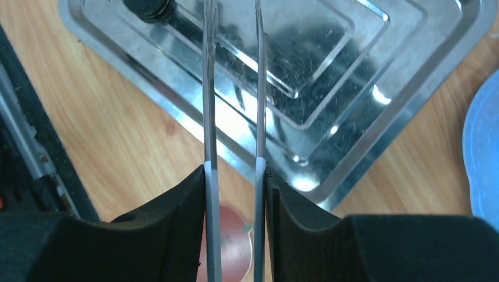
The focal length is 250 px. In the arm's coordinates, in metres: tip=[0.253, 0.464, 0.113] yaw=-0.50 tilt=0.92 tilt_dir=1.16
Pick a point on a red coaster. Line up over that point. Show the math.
Red coaster: at (236, 229)
Spot straight below the gripper: (252, 164)
Offset right in the image ≈ -0.017 m
Offset up in the image ≈ -0.063 m
Image right, in the arm's axes = (cos(yaw), sin(yaw)) = (cos(-0.50), sin(-0.50)) = (0.878, -0.479)
Image up, in the arm's axes = (-sin(yaw), cos(yaw)) = (0.479, 0.878)
Move = offset right × image right + offset up × image up = -0.017 × (0.878, -0.479) + (-0.063) × (0.479, 0.878) = (-0.045, -0.047) m
Target = tip + move = (0.253, 0.464) + (-0.045, -0.047) = (0.208, 0.417) m
Length of the move = √((-0.045)² + (-0.047)²) = 0.065 m
Lined up to begin with (within 0.02 m)? 0.065 ≥ 0.02, so no
